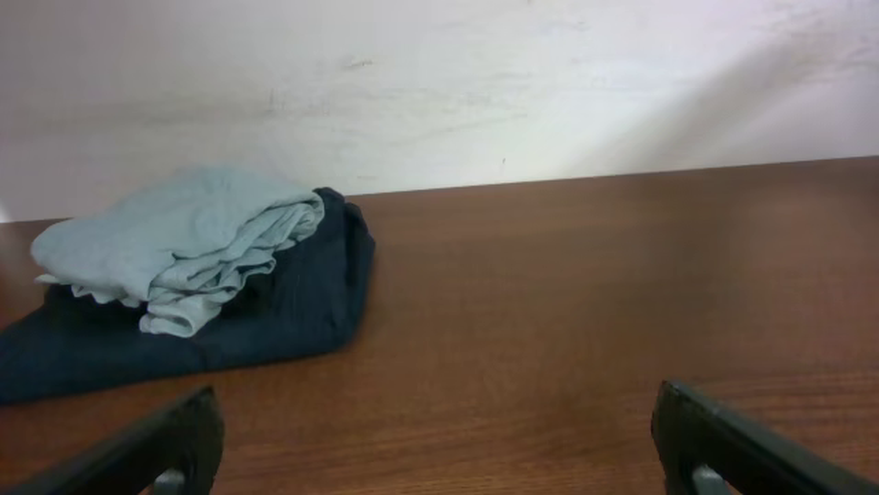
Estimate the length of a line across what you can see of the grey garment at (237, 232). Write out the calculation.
True size ≈ 20.1 cm
Endpoints: (91, 293), (319, 198)
Size in the image = sqrt((319 - 91)^2 + (293 - 198)^2) = 247 px
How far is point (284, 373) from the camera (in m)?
0.335
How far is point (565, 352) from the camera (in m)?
0.340
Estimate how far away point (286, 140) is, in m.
0.573
